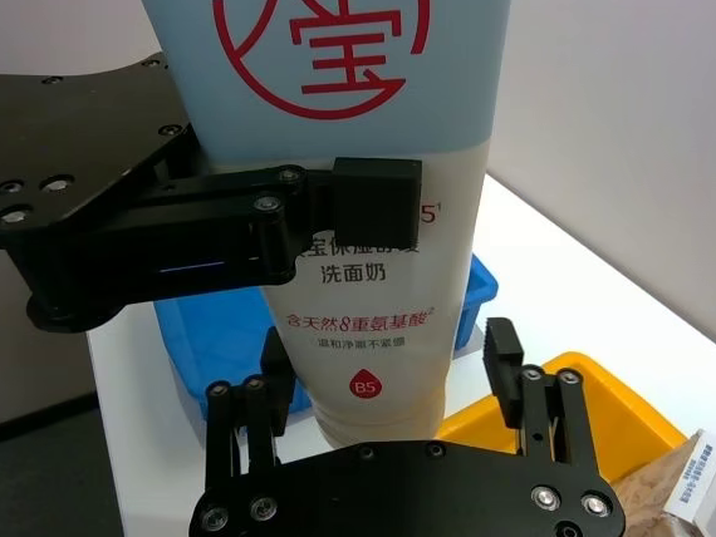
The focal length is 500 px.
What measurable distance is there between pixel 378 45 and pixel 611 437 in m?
0.322

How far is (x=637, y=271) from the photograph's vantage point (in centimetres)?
50.2

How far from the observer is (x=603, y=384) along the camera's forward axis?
313mm

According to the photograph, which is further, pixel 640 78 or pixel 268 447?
pixel 640 78

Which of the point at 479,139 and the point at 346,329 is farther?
the point at 346,329

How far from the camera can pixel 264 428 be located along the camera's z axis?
14.0cm

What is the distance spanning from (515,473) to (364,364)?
0.054 metres

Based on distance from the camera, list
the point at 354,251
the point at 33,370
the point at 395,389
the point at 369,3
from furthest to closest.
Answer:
the point at 33,370 → the point at 395,389 → the point at 354,251 → the point at 369,3

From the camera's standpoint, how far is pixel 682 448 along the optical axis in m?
0.255

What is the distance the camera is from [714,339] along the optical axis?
1.484ft

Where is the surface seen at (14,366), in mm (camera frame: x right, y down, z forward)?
(-727, 209, 1056)

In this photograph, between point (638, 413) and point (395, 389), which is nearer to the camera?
point (395, 389)

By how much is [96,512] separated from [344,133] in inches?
46.89

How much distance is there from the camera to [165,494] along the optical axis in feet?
1.075

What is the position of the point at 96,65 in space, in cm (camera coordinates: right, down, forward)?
(-36.4, -28.3, 68.9)

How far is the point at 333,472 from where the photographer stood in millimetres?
114

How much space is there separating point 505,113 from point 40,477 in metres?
1.176

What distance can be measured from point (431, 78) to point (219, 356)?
360 mm

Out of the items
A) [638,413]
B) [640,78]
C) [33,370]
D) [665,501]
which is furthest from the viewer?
[33,370]

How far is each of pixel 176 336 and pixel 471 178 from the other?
10.74 inches

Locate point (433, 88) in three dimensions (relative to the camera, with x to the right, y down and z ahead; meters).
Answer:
(0.015, -0.036, 0.098)

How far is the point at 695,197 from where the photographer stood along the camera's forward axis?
0.425 meters

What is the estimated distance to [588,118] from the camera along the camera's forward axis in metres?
0.494
